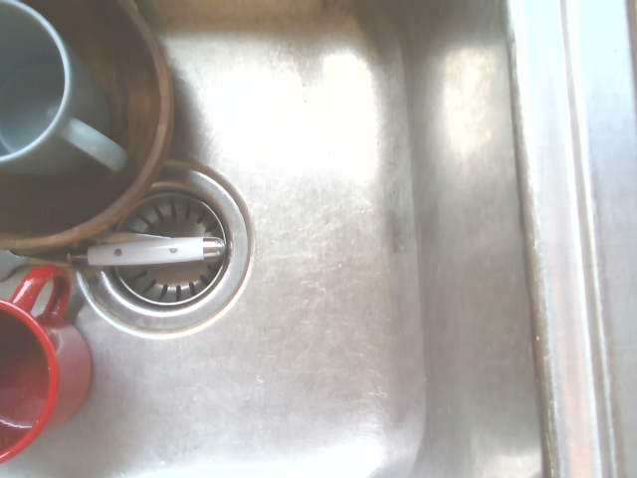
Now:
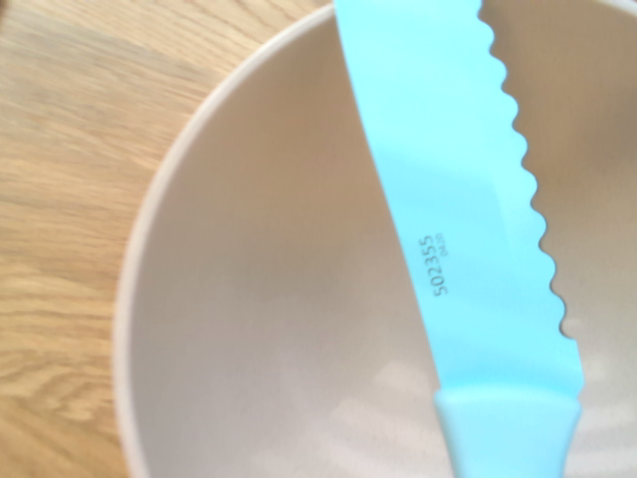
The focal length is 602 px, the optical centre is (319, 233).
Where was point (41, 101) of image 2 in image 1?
out of view
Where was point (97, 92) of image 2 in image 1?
out of view
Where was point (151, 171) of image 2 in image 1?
out of view
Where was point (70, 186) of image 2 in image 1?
out of view
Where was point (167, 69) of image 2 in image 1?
out of view
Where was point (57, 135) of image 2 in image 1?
out of view
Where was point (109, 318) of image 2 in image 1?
out of view
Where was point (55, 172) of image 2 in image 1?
out of view
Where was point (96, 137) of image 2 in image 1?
out of view
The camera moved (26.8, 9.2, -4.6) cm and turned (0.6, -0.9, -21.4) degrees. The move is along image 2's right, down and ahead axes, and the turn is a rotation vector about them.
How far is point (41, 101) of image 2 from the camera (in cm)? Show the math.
In image 1: out of view, so can't triangulate
Estimated depth ≈ 24.6 cm
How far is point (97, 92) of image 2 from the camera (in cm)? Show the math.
In image 1: out of view, so can't triangulate
Estimated depth ≈ 24.7 cm
